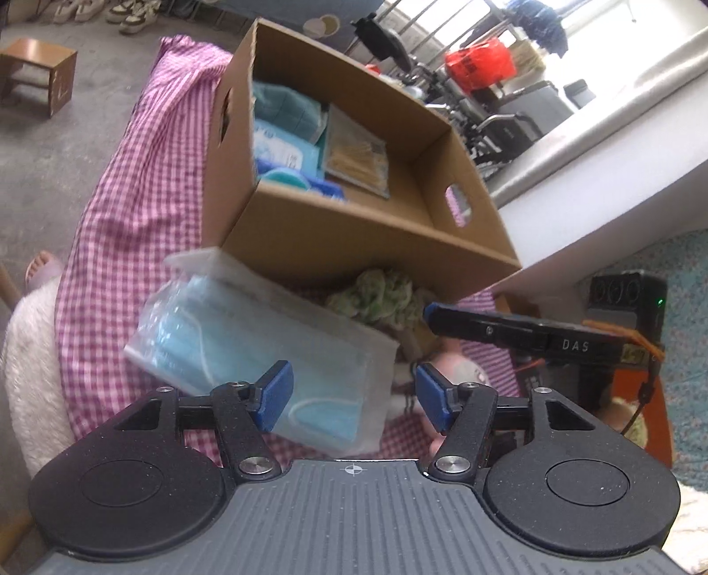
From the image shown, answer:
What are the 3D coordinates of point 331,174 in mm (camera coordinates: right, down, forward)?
(-32, -154, 417)

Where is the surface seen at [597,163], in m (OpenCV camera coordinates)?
(0.871, -0.458, 0.894)

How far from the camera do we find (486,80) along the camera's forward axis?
124.9 cm

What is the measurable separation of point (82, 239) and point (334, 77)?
368 mm

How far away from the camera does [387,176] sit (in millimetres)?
481

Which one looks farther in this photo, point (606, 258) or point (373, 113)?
point (606, 258)

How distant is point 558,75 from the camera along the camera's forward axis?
148.1 centimetres

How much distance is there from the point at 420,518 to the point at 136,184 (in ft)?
0.990

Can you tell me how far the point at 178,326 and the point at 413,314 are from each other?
0.727ft

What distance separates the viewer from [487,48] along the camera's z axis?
44.39 inches

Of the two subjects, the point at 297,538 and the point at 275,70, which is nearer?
the point at 297,538

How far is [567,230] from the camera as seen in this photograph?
992mm

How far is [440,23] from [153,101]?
6.182ft

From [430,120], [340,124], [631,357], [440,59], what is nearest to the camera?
[631,357]

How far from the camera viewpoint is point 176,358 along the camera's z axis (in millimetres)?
186

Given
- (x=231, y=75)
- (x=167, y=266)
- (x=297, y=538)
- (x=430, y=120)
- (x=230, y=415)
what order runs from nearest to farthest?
(x=297, y=538), (x=230, y=415), (x=167, y=266), (x=231, y=75), (x=430, y=120)

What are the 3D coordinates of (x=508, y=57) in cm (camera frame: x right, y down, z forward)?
(71.1, -108.6, 113.5)

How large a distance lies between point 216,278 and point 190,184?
0.425 feet

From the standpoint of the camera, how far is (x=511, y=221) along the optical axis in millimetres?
1187

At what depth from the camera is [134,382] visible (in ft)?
0.615

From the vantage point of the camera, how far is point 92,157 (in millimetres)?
650

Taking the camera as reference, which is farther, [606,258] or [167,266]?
[606,258]

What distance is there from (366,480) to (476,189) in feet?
1.667
